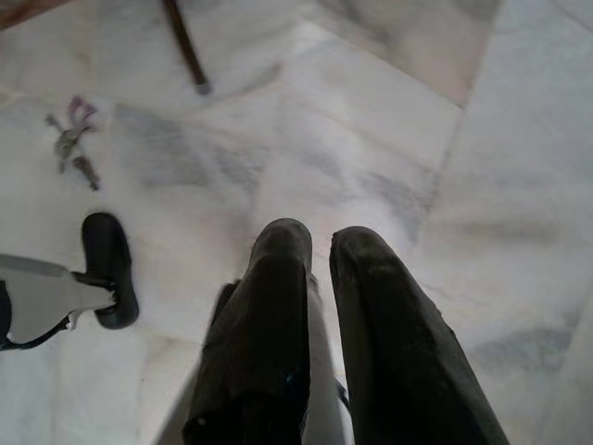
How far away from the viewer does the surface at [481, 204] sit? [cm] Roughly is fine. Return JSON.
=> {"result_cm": 63}
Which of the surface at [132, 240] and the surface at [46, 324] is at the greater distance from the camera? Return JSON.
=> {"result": "surface at [132, 240]"}
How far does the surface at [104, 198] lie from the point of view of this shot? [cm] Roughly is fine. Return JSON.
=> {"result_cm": 62}
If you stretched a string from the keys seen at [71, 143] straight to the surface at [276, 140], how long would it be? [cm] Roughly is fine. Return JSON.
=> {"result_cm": 34}
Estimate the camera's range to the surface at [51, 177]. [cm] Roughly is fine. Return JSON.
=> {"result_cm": 62}
